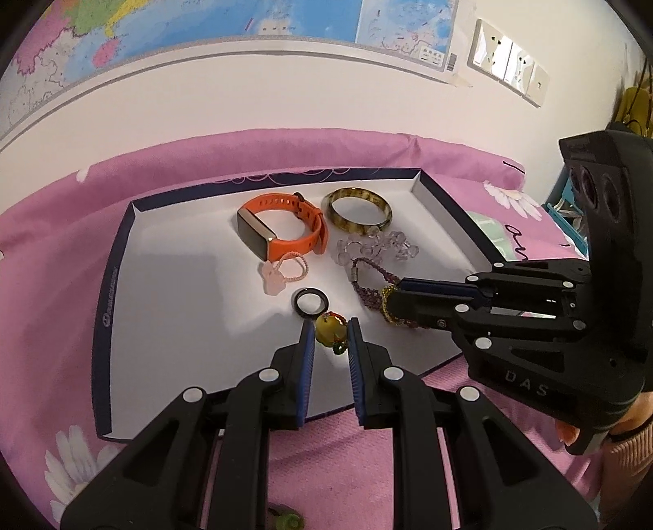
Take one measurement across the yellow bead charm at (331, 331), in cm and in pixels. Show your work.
Real span ≈ 1.9 cm
Edge pixels: (331, 311), (331, 348)
Apparent span = 348 - 311 = 37 px
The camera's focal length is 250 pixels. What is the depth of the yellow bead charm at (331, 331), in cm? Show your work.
Depth = focal length × real span / apparent span = 250 × 1.9 / 37 = 12.8 cm
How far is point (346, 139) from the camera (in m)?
0.275
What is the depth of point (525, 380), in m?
0.061
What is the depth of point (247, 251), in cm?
18.0
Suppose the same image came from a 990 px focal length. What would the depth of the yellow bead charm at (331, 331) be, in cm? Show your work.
Depth = focal length × real span / apparent span = 990 × 1.9 / 37 = 50.8 cm
